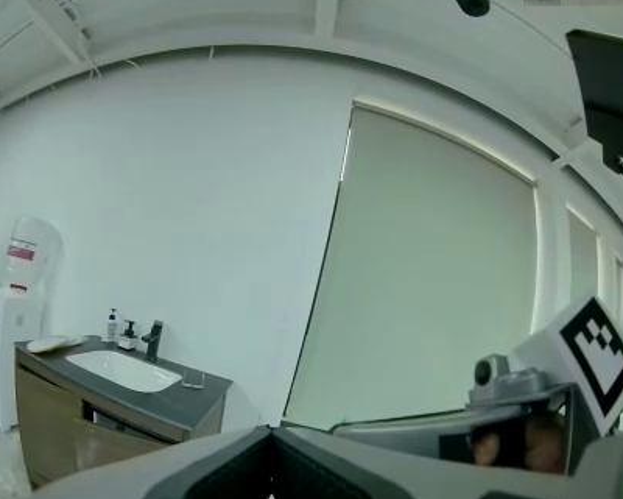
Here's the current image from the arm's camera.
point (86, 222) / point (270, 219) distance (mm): 1127
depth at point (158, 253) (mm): 1042
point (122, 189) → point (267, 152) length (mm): 859
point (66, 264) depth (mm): 978
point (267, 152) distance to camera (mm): 1259
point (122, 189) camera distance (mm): 1133
